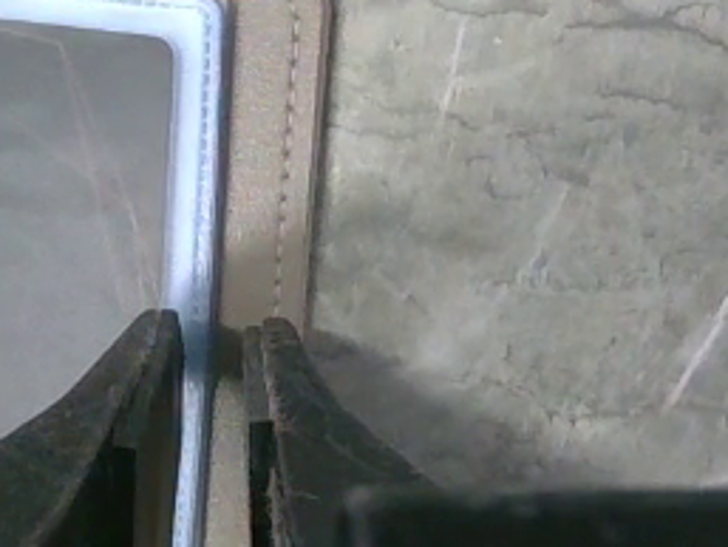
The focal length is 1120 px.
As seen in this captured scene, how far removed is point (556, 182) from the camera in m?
0.138

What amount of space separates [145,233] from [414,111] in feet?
0.133

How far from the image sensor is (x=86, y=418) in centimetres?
10.5

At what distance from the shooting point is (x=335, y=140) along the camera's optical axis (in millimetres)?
145

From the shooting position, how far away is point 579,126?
136mm

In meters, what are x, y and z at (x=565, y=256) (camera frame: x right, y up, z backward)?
(0.024, 0.002, -0.140)

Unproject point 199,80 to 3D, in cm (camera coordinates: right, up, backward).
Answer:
(-2.2, 2.5, -14.4)

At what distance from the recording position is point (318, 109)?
14.5cm

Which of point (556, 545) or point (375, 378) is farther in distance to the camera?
point (375, 378)

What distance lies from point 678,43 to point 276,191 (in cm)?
5.3

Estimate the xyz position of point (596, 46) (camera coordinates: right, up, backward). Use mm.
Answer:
(27, 27, -133)

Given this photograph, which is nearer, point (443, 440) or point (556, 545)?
point (556, 545)

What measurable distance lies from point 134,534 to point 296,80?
6.6 cm

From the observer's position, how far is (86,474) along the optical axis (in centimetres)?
9.0

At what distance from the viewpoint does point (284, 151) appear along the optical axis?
0.481ft

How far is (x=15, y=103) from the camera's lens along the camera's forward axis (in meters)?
0.152

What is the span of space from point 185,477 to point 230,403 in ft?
0.042

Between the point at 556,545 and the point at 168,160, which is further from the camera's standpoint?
the point at 168,160

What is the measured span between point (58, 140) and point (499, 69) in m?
0.061

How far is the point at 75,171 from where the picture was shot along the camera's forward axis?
0.499 feet

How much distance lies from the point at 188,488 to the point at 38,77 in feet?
0.202
